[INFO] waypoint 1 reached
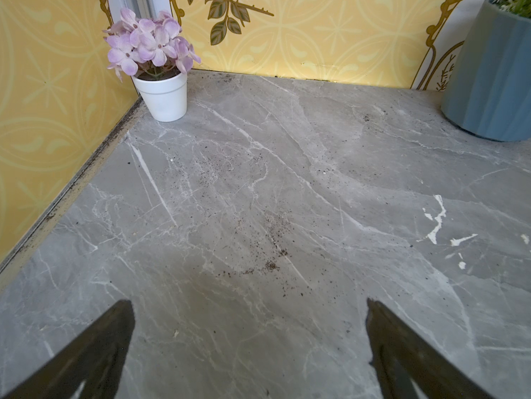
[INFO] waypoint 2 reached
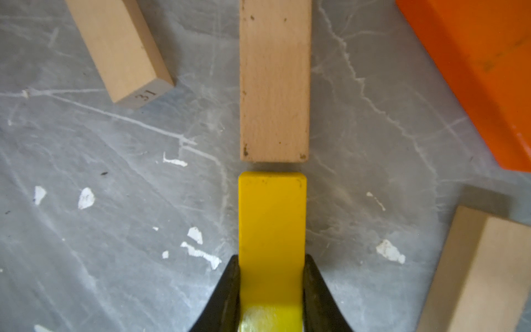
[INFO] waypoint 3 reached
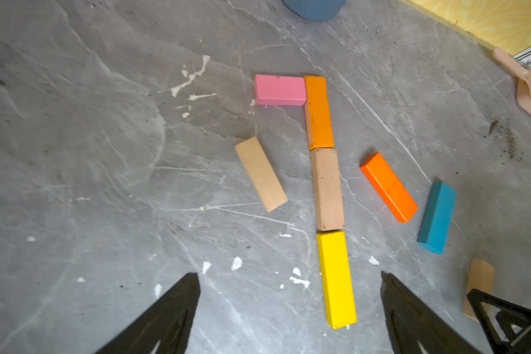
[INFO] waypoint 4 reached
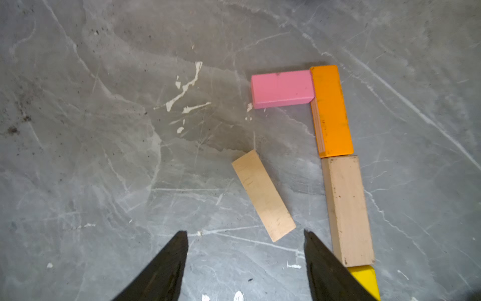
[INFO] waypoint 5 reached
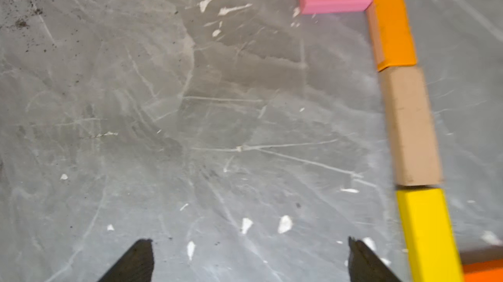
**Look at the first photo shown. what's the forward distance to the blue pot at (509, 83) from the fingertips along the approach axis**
About 205 millimetres.

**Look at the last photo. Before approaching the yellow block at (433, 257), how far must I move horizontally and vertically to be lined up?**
Right: 135 millimetres and down: 86 millimetres.

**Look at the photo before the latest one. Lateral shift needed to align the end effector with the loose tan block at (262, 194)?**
Right: 19 millimetres.

